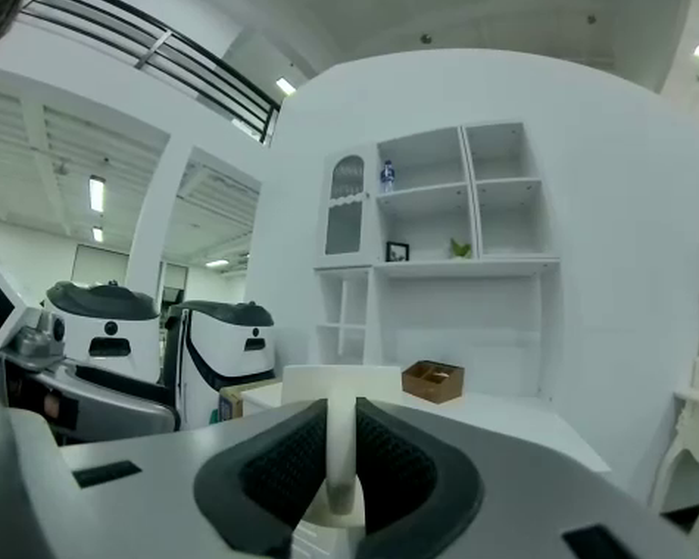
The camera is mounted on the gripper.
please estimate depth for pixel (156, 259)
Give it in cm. approximately 129.7 cm
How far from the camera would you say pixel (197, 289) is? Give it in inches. approximately 223.8 in
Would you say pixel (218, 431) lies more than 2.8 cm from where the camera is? yes
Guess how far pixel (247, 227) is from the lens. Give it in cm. approximately 326.8 cm
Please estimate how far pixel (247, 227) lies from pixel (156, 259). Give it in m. approximately 2.092 m
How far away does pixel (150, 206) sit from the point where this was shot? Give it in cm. approximately 125.3 cm
